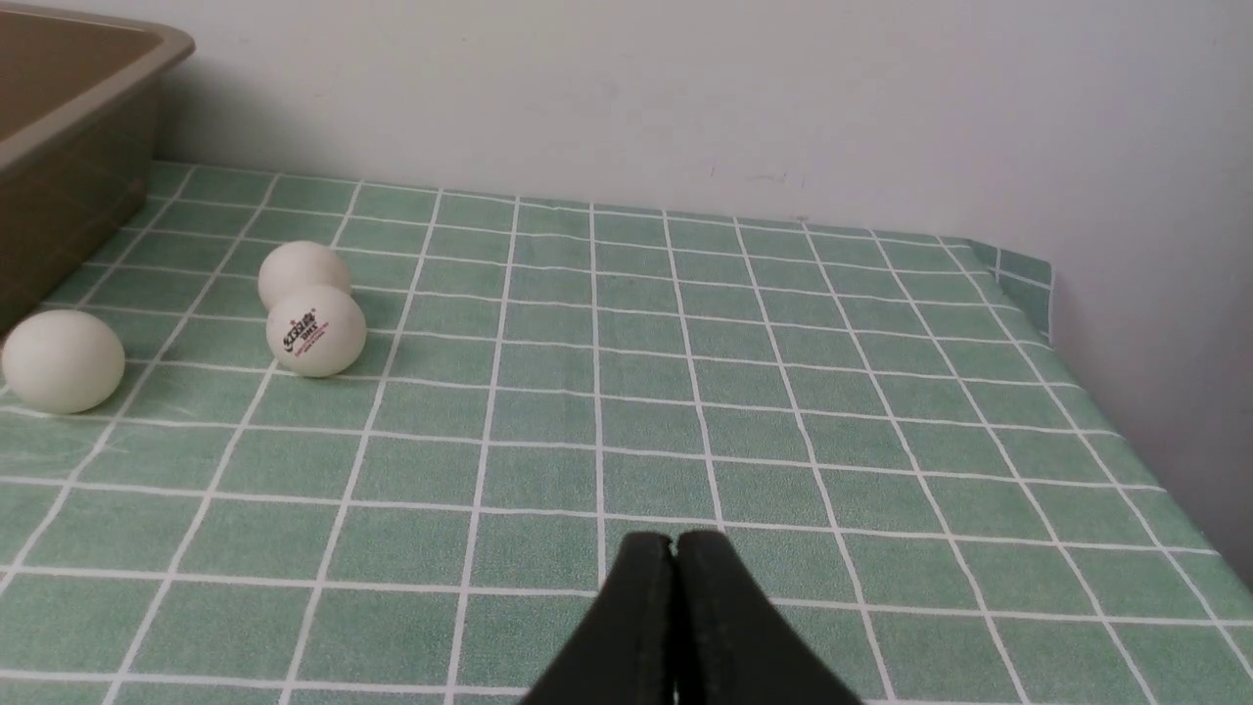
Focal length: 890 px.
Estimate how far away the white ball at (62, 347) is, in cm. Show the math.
True size ~ 3.9 cm
Endpoints: (62, 309), (62, 413)
Size in the image = 413 - 309 = 104 px
Distance from the camera = focal length * true size / size in the image = 890 * 3.9 / 104 = 33.4 cm
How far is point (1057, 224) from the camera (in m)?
0.598
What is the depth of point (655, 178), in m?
0.566
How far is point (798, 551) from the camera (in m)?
0.338
